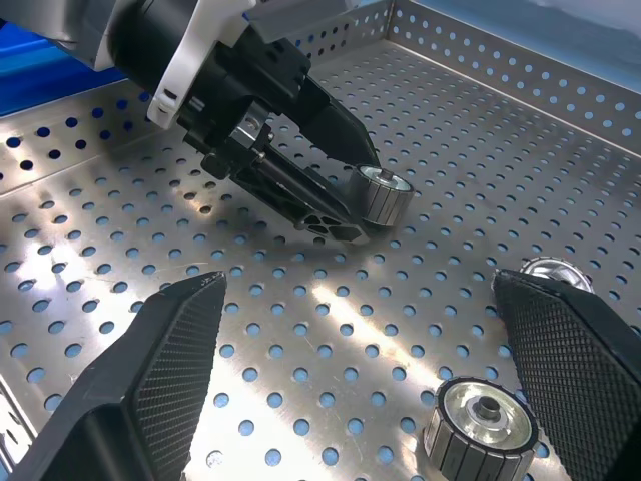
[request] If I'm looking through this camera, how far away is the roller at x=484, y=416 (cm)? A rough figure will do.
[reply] 14 centimeters
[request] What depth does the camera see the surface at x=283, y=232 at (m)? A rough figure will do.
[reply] 0.23 meters
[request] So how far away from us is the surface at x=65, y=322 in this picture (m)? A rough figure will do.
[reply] 0.18 meters
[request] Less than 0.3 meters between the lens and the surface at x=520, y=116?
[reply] no
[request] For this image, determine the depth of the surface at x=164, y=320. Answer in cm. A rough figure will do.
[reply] 7 centimeters
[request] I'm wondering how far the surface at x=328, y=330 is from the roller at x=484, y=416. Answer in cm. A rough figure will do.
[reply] 8 centimeters
